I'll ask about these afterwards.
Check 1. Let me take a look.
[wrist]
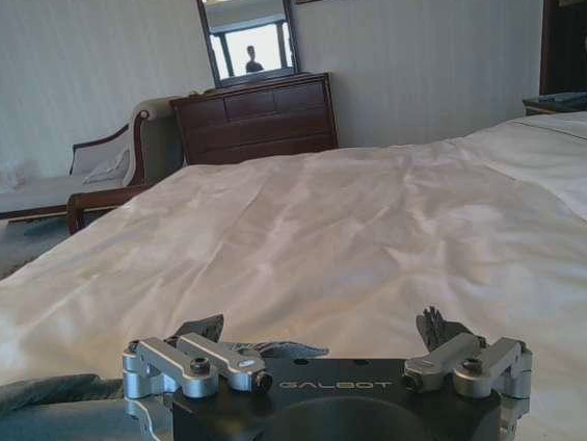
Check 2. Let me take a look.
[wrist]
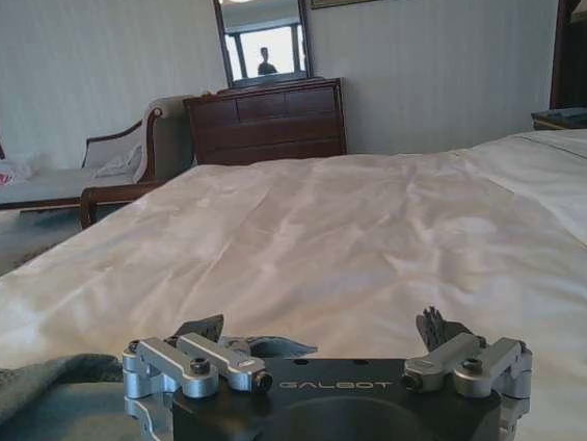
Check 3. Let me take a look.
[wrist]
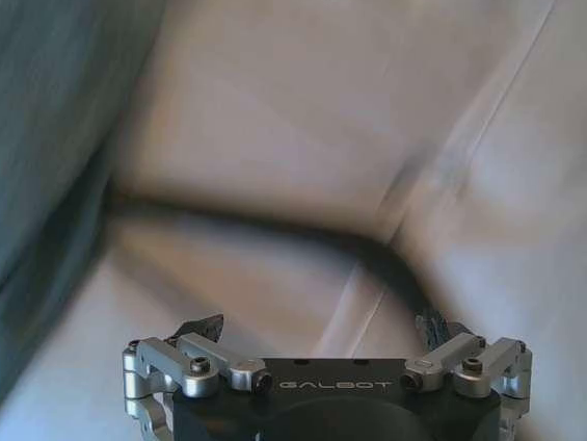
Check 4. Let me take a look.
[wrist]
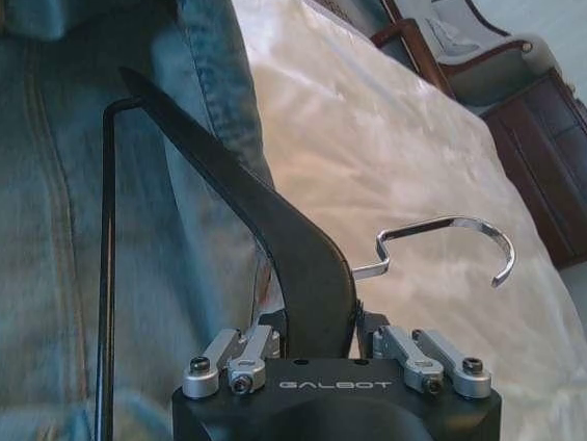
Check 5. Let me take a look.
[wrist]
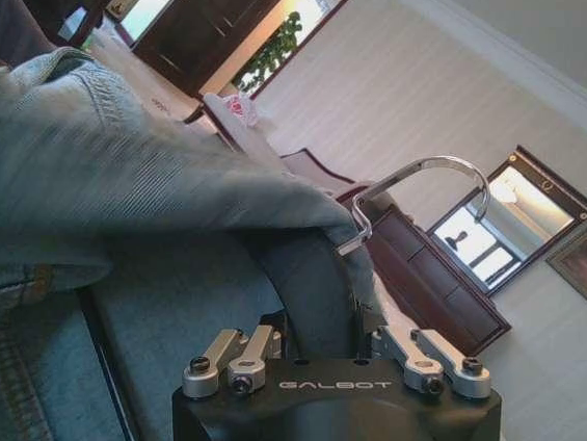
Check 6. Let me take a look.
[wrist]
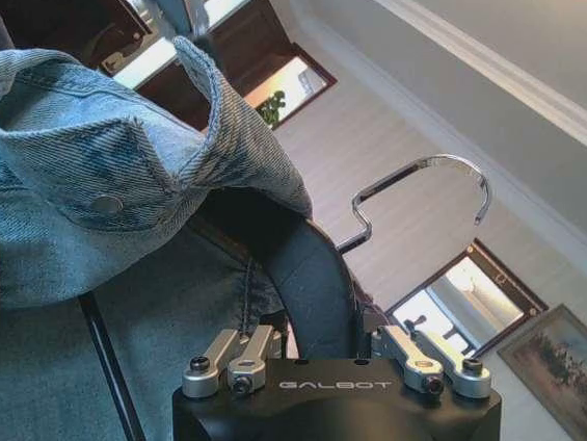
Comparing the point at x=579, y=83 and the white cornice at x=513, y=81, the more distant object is the white cornice at x=513, y=81.
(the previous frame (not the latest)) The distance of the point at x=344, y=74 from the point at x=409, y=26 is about 0.7 m.
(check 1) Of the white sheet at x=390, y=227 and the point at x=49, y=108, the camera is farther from the point at x=49, y=108.
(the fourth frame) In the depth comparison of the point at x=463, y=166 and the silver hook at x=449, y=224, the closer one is the silver hook at x=449, y=224.
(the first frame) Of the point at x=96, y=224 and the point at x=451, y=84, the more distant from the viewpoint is the point at x=451, y=84.
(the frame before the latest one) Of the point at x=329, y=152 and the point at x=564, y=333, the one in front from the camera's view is the point at x=564, y=333.
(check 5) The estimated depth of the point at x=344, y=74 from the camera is 4.1 m.
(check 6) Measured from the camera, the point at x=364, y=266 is 3.7 m away.
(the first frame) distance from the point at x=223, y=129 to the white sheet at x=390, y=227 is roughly 2.5 m
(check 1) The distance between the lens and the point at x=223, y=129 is 3.0 m.
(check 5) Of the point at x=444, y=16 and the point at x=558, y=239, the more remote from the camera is the point at x=444, y=16.
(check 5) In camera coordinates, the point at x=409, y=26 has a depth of 3.9 m.
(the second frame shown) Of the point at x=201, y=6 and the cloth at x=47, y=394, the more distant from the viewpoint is the point at x=201, y=6.
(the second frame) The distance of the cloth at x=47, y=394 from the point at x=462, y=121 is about 3.5 m.
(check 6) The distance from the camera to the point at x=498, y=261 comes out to 3.2 m.
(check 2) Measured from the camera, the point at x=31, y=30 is 3.5 m away.
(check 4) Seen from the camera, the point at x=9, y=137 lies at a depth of 0.3 m.
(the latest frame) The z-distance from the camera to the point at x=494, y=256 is 3.2 m.
